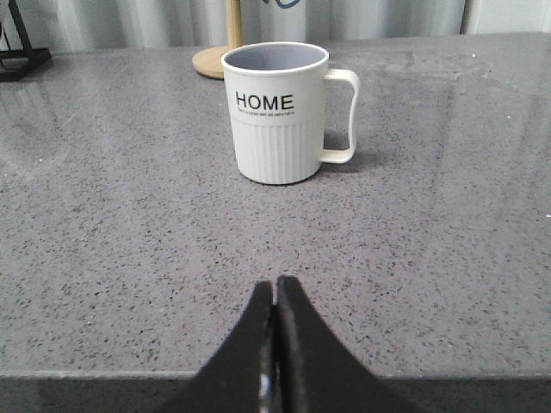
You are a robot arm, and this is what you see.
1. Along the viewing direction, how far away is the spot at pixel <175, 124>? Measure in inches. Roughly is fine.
18 in
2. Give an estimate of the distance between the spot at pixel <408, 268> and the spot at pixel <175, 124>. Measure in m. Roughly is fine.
0.30 m
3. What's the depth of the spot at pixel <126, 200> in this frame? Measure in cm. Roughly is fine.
35 cm
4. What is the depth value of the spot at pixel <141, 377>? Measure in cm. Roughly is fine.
22 cm
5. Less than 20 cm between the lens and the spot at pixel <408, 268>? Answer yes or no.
no
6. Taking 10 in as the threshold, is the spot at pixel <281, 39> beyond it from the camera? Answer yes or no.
yes
